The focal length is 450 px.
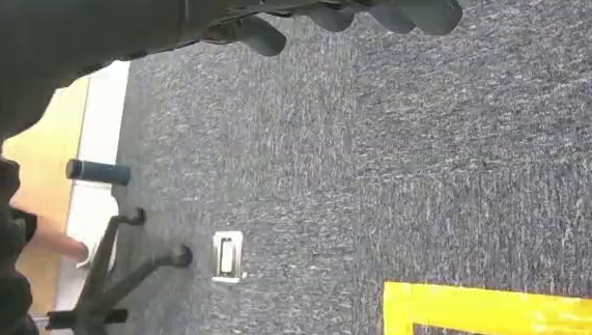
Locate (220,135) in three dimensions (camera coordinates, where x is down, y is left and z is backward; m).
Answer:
(-0.071, 0.165, -1.024)

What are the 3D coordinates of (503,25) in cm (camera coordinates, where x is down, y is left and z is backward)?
(-17.3, -25.2, -51.6)

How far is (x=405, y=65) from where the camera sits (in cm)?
62.2

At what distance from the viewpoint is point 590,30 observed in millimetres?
439

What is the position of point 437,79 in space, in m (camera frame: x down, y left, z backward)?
(-0.117, -0.188, -0.574)

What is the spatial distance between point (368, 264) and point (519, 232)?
22.6cm

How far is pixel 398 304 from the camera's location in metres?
0.565

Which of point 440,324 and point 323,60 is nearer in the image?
point 440,324

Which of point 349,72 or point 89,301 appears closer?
point 349,72

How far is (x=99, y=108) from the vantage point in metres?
1.581

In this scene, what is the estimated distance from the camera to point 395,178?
60.1 cm

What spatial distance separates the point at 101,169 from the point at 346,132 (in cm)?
97.4

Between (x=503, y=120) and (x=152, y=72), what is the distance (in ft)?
3.756

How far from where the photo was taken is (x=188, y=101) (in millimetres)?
1179

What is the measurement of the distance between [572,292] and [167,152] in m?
1.038

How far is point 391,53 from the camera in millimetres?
648

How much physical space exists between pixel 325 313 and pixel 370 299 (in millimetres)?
100

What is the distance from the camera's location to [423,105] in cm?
58.5

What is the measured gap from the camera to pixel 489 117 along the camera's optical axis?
0.506 m

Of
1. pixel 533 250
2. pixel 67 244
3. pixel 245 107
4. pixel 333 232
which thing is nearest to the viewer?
pixel 533 250

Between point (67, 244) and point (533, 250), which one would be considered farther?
point (67, 244)

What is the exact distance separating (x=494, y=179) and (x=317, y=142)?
1.071 ft

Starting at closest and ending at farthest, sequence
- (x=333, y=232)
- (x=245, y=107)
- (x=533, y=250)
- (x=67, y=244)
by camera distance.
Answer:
(x=533, y=250) < (x=333, y=232) < (x=245, y=107) < (x=67, y=244)
